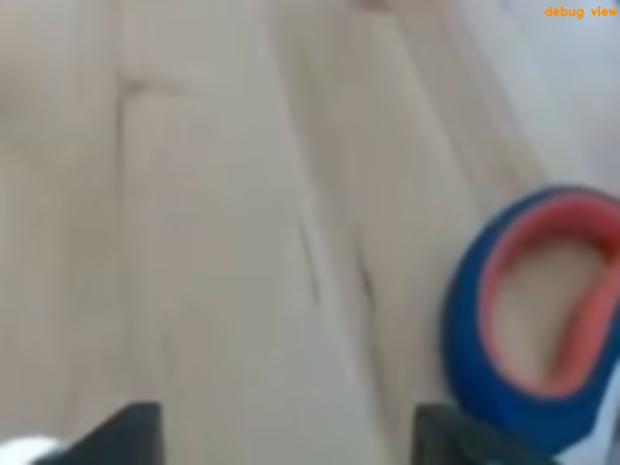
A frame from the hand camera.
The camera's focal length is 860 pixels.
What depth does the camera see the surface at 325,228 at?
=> 8.1 inches
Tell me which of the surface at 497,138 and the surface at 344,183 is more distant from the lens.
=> The surface at 497,138
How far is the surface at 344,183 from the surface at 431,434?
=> 5.0 inches
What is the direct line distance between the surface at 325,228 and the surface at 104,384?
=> 2.8 inches
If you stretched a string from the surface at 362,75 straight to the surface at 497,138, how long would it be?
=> 1.7 inches
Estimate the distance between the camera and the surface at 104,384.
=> 6.2 inches
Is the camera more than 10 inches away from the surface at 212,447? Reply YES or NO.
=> NO
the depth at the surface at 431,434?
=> 3.9 inches
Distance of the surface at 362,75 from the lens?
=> 10.1 inches
